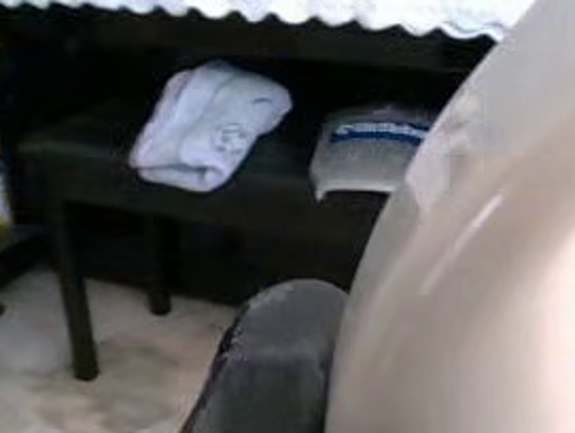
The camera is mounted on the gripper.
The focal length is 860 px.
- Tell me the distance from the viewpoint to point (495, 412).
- 5.5 cm
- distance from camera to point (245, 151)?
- 109.7 cm
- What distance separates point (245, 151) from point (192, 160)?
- 7.2 cm
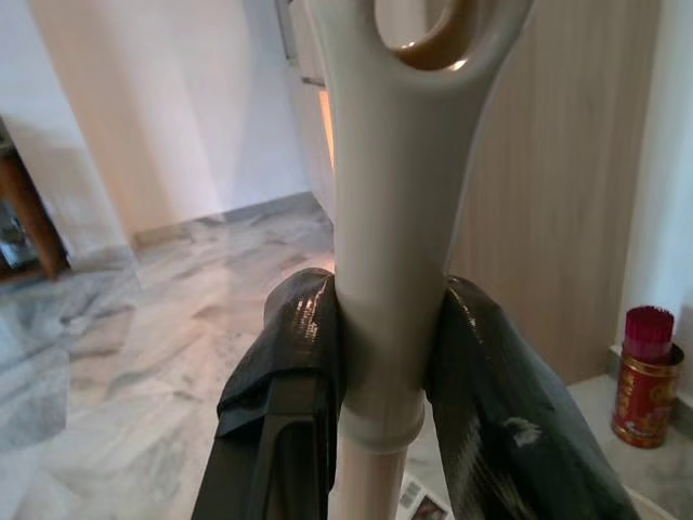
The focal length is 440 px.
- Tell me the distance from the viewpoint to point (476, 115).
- 6.3 cm
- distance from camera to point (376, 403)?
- 9.2 cm
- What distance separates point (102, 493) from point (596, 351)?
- 121.9 cm
